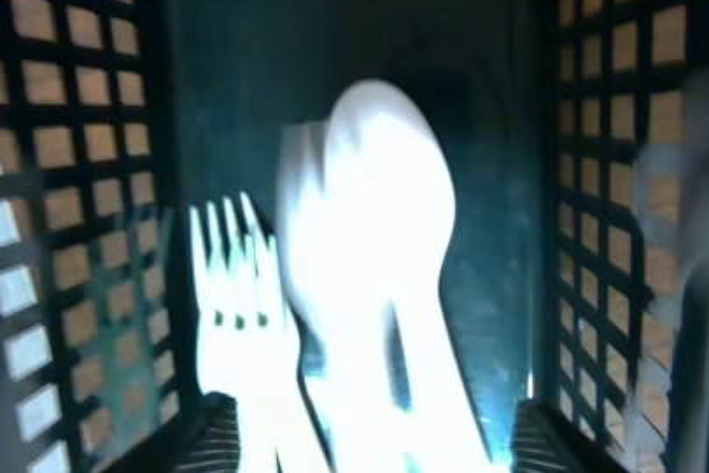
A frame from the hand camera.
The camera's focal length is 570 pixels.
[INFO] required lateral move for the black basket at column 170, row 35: Left
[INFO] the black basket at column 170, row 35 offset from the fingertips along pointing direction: 9 cm
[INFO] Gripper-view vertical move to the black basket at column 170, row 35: Up
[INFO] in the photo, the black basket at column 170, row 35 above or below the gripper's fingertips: Above
